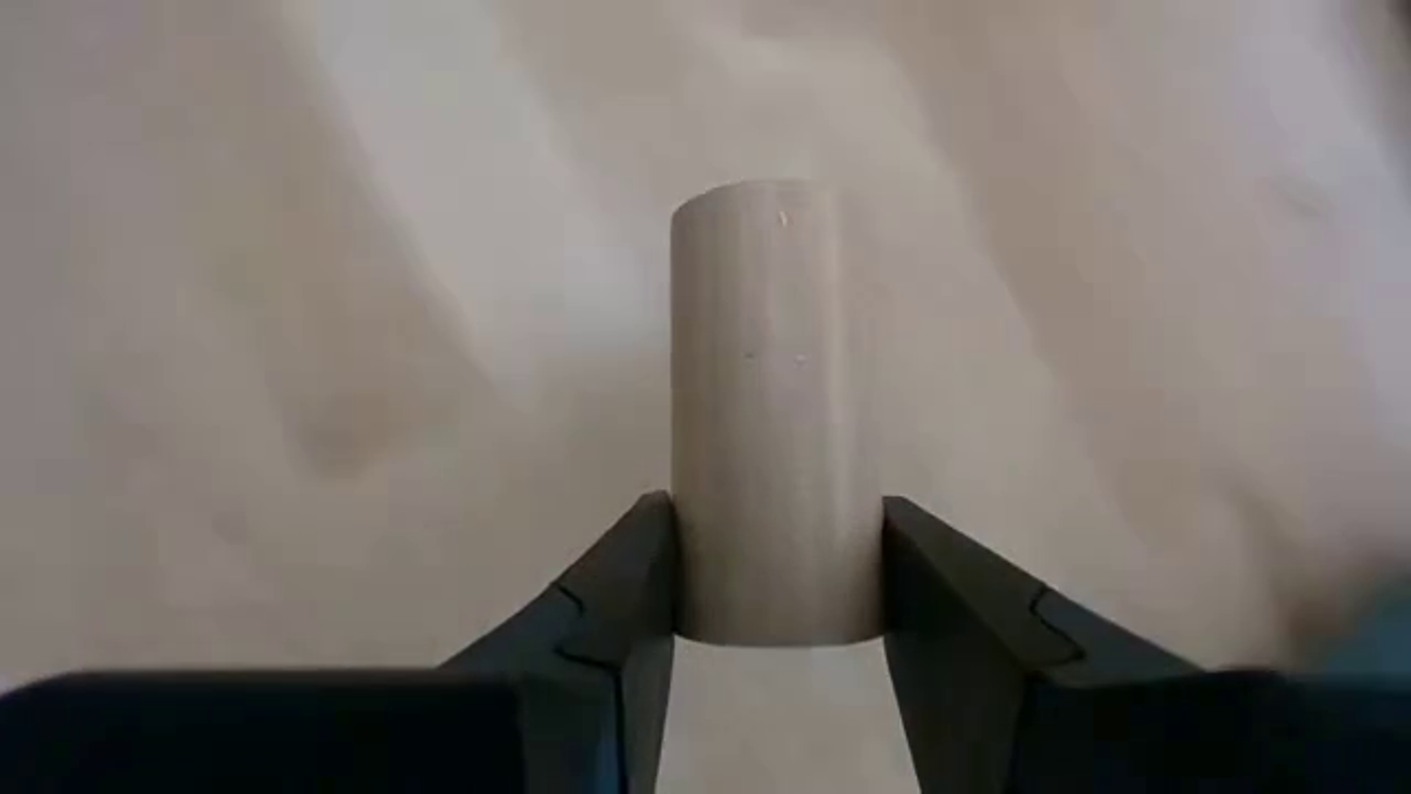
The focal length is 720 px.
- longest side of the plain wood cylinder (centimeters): 6
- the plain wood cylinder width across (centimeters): 3
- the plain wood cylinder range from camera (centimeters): 9
